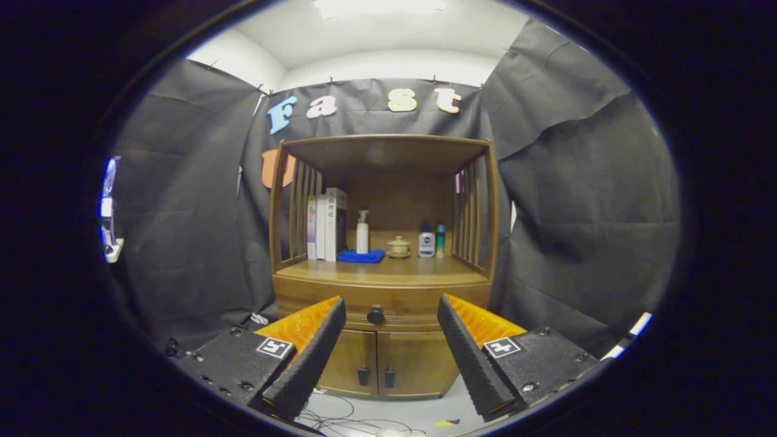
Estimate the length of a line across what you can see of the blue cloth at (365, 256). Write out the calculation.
True span ≈ 15.7 cm
Opposite edges: (337, 257), (383, 256)
Apparent span = sqrt((383 - 337)^2 + (257 - 256)^2) = 46 px
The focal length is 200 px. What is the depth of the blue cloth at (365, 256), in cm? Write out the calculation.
Depth = focal length * true span / apparent span = 200 * 15.7 / 46 = 68.3 cm
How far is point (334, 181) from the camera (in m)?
0.771
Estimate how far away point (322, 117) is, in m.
1.085
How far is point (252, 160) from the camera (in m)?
1.018
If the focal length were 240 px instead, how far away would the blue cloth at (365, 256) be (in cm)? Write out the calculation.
Depth = focal length * true span / apparent span = 240 * 15.7 / 46 = 81.9 cm
